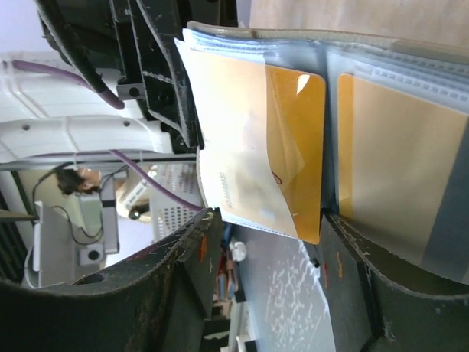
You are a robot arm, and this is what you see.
Q1. State the distance between the gripper fingertips and the gold card @ column 296, row 137. Use centimeters. Just the number.
A1. 4.6

